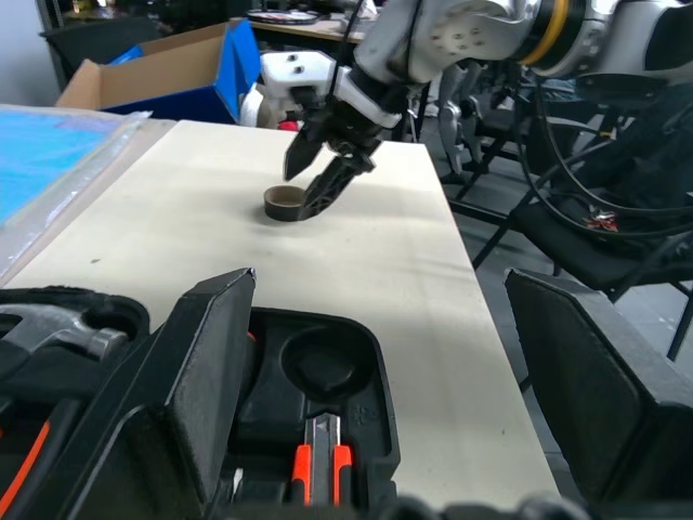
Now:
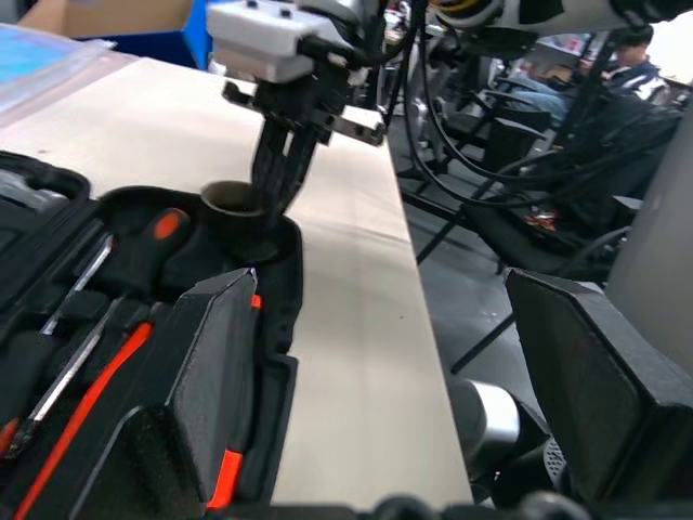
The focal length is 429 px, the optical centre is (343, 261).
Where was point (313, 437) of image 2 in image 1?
out of view
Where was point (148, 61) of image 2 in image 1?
[186, 124]
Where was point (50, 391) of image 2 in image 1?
out of view
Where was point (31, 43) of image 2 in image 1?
[74, 129]
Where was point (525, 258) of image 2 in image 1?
[586, 263]
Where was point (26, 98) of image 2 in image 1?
[74, 195]
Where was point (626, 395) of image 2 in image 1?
on the gripper
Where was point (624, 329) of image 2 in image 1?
on the gripper
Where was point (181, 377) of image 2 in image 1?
on the gripper
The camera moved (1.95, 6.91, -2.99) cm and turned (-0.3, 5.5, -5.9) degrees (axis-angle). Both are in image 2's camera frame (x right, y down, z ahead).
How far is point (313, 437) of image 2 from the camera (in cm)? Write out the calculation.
In image 1: out of view, so can't triangulate
Depth ≈ 21.7 cm
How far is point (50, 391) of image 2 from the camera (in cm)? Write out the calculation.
In image 1: out of view, so can't triangulate
Depth ≈ 17.8 cm
